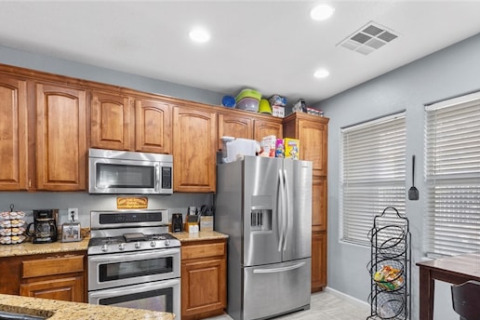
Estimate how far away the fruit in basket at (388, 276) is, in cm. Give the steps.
Opposite edges: (373, 278), (403, 278)
Actual size ≈ 30.1 cm
Apparent size = 403 − 373 = 30 px
Focal length ≈ 280 px
Distance = focal length × actual size / apparent size = 280 × 30.1 / 30 = 280.9 cm
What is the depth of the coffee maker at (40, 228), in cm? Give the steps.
Opposite edges: (42, 209), (42, 243)
Actual size ≈ 30.7 cm
Apparent size = 243 − 209 = 34 px
Distance = focal length × actual size / apparent size = 280 × 30.7 / 34 = 252.8 cm
